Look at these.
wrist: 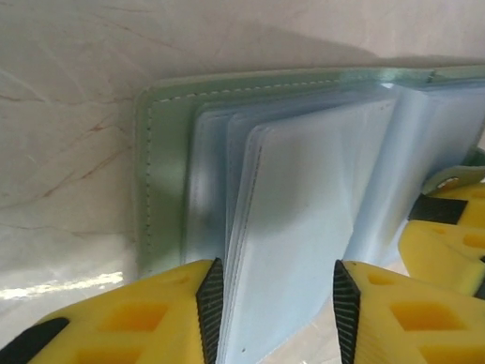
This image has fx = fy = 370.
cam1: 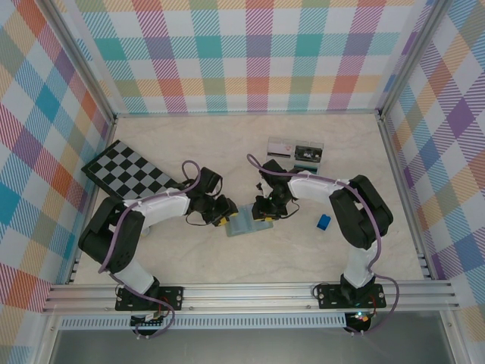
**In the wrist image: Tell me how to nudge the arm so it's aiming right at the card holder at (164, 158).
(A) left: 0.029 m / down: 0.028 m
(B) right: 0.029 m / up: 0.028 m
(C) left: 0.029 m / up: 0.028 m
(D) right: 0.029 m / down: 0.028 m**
C

